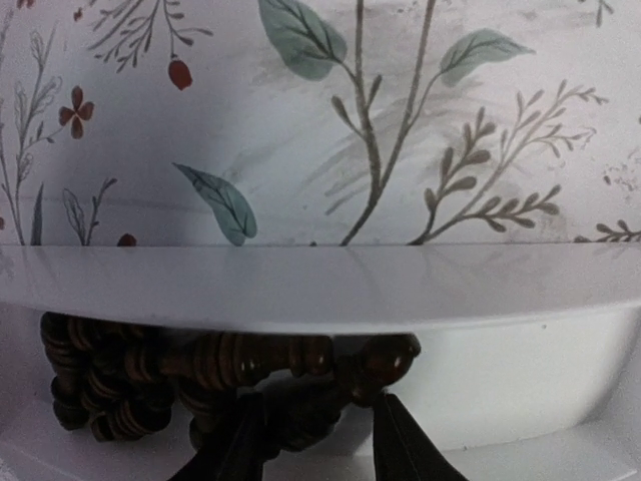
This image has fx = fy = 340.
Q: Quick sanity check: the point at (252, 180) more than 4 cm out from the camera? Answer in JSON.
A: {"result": true}
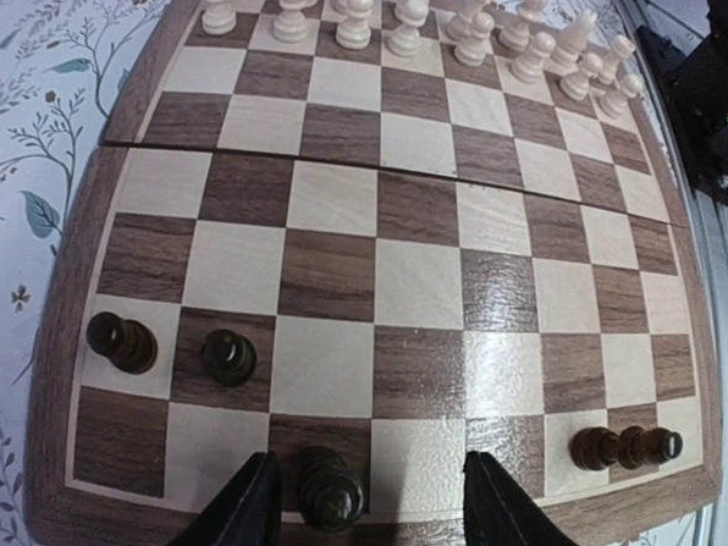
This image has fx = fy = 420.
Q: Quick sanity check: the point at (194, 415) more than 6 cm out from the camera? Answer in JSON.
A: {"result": true}
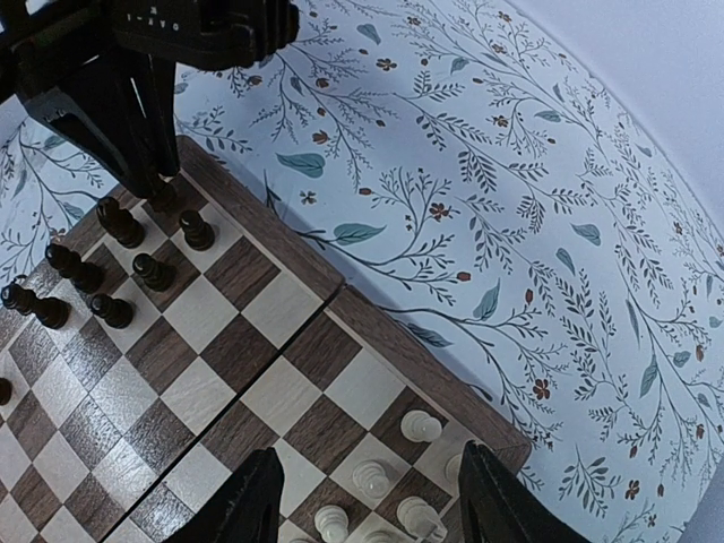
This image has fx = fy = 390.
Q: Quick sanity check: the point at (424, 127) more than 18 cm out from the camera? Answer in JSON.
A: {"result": true}
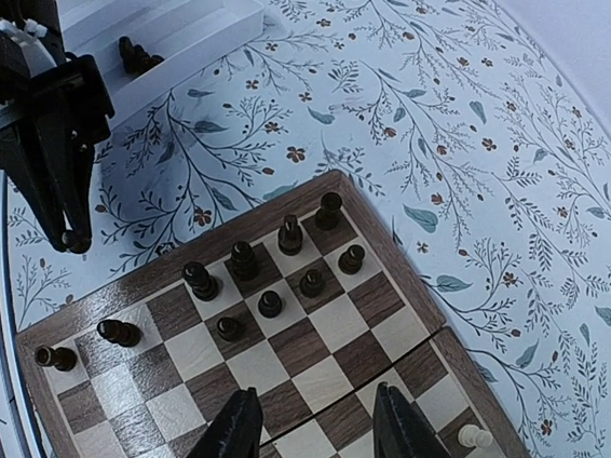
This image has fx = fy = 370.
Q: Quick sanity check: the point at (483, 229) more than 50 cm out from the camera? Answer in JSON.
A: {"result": false}
